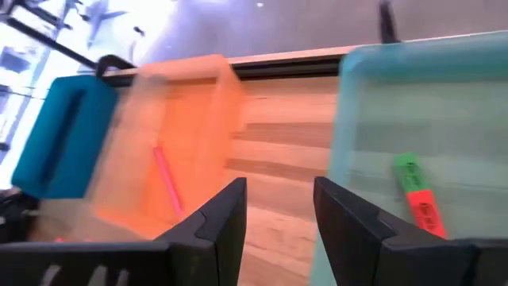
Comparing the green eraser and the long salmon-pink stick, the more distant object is the long salmon-pink stick.
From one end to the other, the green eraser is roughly 3.9 centimeters.
